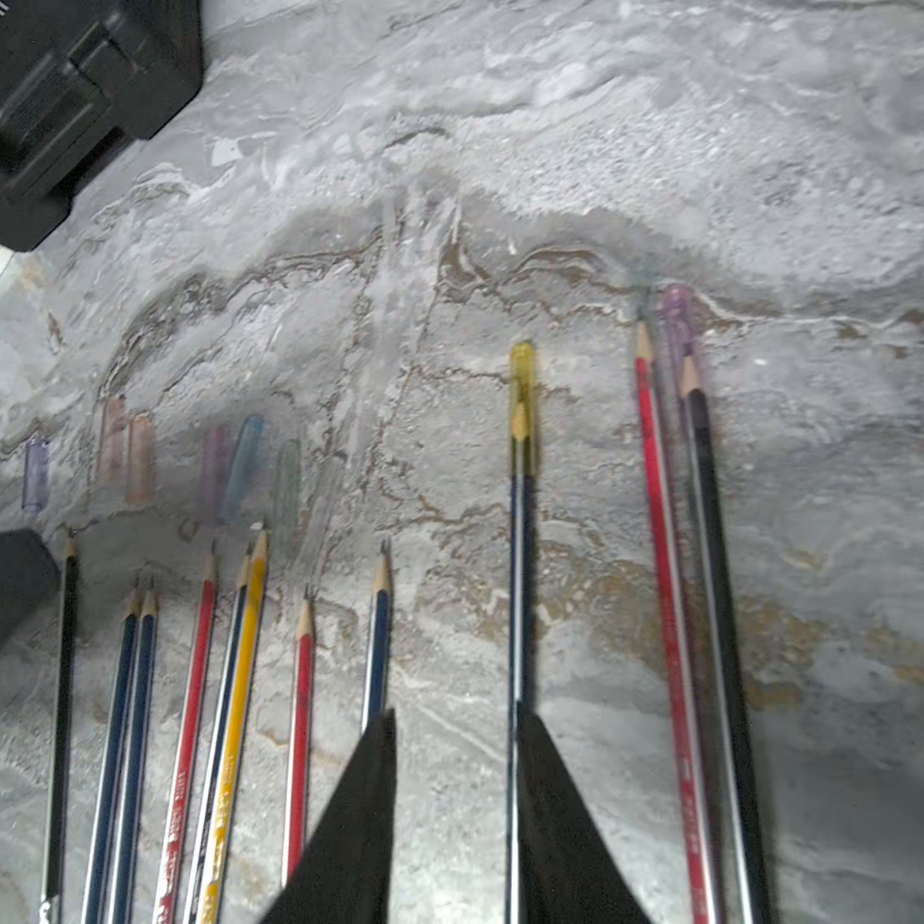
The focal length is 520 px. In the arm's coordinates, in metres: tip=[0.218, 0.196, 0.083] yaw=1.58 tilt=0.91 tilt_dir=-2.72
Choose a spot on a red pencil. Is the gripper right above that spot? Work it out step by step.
Red pencil: at (163, 880)
Going straight down, the gripper lands at: (575, 712)
Error right in the image ≈ -0.172 m
Error up in the image ≈ -0.066 m
Image right, in the arm's axes = (cos(yaw), sin(yaw)) = (cos(1.58), sin(1.58)) = (-0.009, 1.000)
Image up, in the arm's axes = (-sin(yaw), cos(yaw)) = (-1.000, -0.009)
Move = error right * image right + error up * image up = -0.172 * (-0.009, 1.000) + (-0.066) * (-1.000, -0.009) = (0.068, -0.171) m
Goal = tip + move = (0.218, 0.196) + (0.068, -0.171) = (0.286, 0.025) m
Distance to move = sqrt(0.068^2 + (-0.171)^2) = 0.184 m
Lined up (within 0.02 m)? 0.184 >= 0.02, so no
